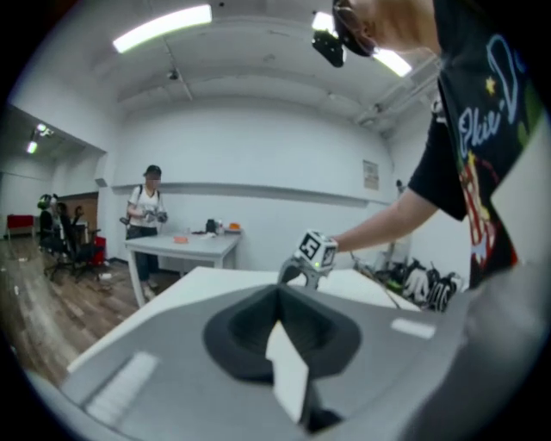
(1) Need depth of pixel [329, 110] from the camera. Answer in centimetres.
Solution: 194.0 centimetres
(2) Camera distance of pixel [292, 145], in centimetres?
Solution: 188.1 centimetres
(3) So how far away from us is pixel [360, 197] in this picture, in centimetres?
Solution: 209.9 centimetres
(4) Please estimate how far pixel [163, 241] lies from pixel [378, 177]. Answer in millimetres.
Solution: 3509 millimetres
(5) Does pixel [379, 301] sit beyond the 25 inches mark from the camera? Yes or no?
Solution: No
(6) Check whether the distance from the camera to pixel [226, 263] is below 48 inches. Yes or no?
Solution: No
